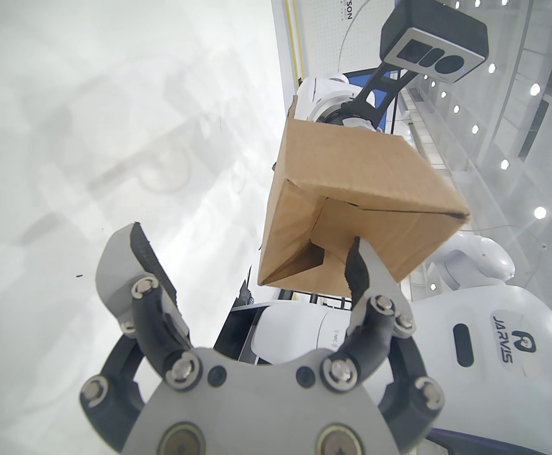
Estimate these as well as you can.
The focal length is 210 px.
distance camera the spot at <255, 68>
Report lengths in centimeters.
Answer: 41.2 centimeters
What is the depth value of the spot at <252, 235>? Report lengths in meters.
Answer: 0.484 meters
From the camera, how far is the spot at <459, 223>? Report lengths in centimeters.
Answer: 8.4 centimeters
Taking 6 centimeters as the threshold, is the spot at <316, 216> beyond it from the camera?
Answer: yes
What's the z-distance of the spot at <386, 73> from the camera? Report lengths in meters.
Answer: 0.182 meters
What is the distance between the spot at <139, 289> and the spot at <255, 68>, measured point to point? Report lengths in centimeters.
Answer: 49.0 centimeters
